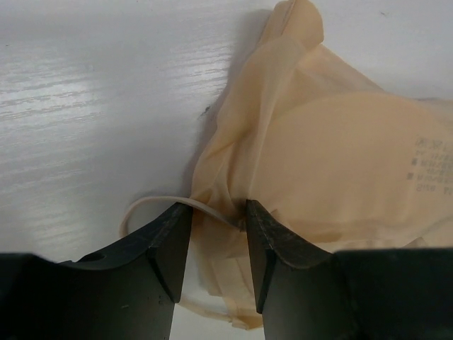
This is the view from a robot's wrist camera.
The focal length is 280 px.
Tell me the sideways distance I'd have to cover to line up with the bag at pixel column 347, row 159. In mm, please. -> Right 71 millimeters
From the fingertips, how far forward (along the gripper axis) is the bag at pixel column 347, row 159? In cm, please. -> Around 1.9 centimeters
